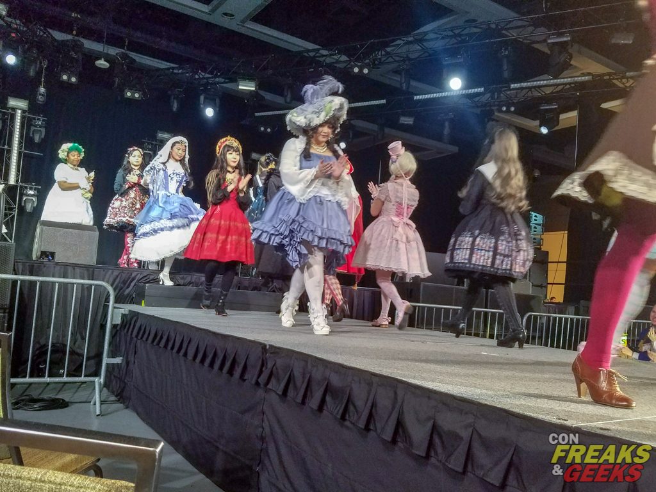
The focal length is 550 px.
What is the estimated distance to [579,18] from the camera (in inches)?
303

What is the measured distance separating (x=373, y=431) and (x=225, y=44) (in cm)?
997

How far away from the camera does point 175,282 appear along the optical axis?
729cm

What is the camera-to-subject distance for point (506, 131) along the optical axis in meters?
3.76

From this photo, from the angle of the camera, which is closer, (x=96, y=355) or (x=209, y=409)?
(x=209, y=409)

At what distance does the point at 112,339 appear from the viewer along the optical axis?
5586 mm

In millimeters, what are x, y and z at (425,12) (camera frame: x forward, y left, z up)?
(9078, -1601, 3827)

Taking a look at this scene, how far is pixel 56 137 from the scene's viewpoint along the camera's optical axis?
11.1 m

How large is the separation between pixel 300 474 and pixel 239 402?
703mm

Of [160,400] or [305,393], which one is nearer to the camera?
[305,393]

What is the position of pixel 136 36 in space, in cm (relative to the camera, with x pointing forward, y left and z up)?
(995, 344, 376)

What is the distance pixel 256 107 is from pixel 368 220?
15.4 feet

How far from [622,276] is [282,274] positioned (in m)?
4.47

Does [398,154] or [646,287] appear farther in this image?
[398,154]

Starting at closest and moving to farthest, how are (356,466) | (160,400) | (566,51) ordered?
1. (356,466)
2. (160,400)
3. (566,51)

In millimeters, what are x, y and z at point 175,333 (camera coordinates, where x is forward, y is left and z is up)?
(3740, 1032, -590)

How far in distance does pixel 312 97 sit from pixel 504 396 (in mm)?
2866

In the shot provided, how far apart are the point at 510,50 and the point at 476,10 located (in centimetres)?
95

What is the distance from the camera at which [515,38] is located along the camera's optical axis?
7.95 m

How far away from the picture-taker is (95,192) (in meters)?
11.5

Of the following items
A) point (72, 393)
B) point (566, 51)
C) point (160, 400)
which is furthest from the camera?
point (566, 51)

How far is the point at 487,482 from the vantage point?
1565 mm

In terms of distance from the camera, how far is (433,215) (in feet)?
47.6
